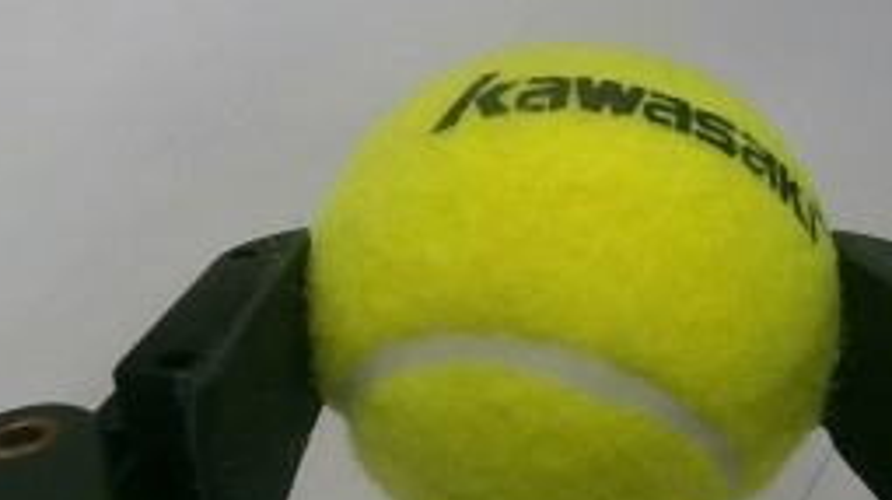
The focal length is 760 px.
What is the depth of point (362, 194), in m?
0.094
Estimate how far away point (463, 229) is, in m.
0.084
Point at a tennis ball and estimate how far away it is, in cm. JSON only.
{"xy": [575, 260], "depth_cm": 8.1}
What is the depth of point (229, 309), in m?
0.086
